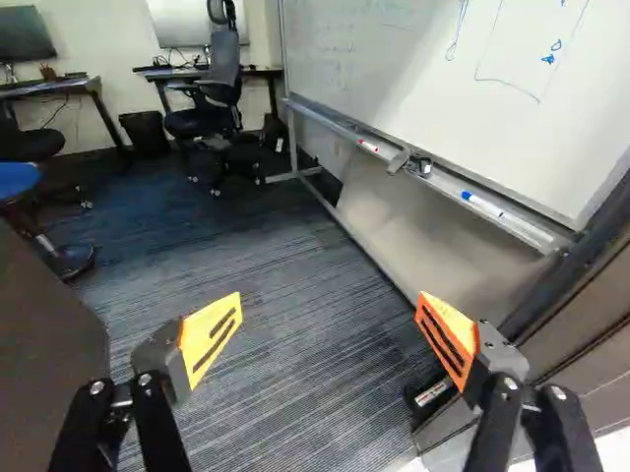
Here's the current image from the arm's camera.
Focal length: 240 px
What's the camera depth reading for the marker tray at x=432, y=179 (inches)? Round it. 30 in.
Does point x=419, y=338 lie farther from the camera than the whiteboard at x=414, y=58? Yes.
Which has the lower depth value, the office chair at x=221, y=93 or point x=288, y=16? Point x=288, y=16.
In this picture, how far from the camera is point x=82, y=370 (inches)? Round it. 29 in.
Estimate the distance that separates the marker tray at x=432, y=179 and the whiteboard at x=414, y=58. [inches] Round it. 15 in.
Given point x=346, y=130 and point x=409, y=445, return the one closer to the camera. Point x=409, y=445.
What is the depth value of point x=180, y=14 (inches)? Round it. 79 in.
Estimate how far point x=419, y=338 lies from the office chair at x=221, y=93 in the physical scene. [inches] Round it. 79 in.
